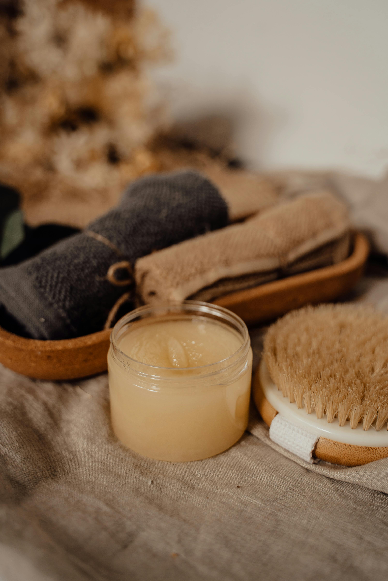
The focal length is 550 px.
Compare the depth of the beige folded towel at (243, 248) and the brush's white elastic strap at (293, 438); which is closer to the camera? the brush's white elastic strap
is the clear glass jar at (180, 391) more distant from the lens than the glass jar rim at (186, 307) no
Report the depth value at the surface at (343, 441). 24.6 centimeters
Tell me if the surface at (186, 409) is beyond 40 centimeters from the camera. no
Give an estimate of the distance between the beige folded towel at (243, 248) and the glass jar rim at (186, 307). 5.6 centimeters
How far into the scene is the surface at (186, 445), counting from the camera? 25.1 centimeters
